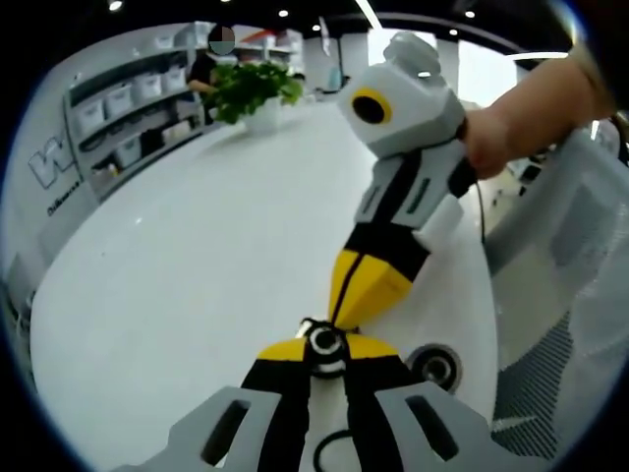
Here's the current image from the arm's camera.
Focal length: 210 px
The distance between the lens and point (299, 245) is 21.7 cm.
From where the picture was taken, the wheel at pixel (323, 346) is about 12.1 cm away.
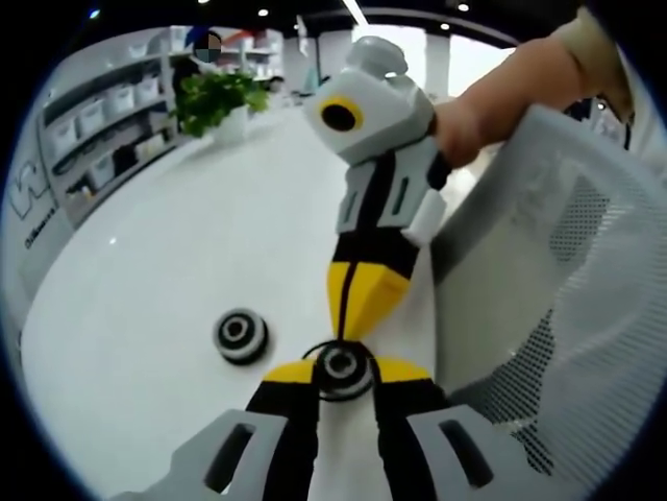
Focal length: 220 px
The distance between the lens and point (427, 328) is 16.0 cm.
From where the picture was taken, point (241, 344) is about 13.5 cm away.
